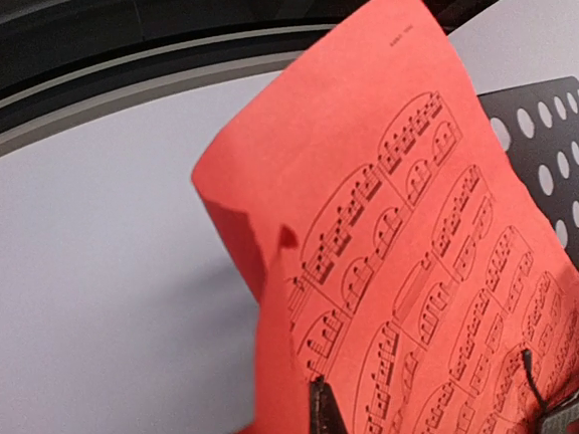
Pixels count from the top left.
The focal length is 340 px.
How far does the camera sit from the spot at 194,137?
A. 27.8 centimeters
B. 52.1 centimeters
B. 52.1 centimeters
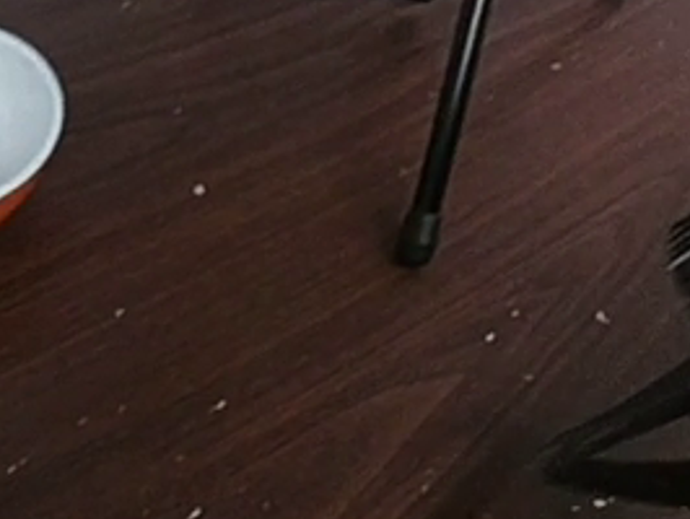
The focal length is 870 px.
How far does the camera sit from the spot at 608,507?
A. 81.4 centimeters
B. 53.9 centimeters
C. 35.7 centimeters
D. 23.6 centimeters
C. 35.7 centimeters
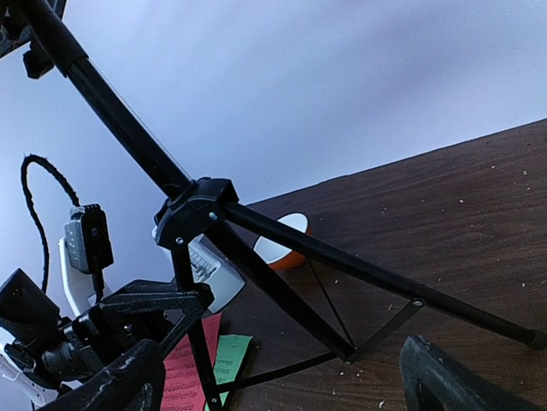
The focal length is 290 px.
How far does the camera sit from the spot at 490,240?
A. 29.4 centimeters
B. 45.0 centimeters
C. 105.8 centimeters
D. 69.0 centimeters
A. 29.4 centimeters
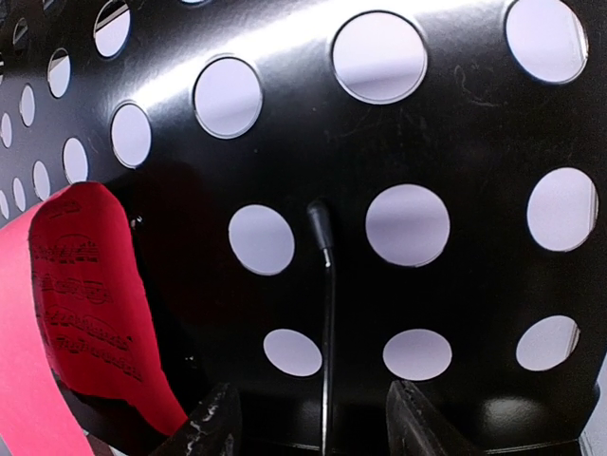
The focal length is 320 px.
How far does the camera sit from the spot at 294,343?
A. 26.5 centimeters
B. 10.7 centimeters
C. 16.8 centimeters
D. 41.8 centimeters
B. 10.7 centimeters
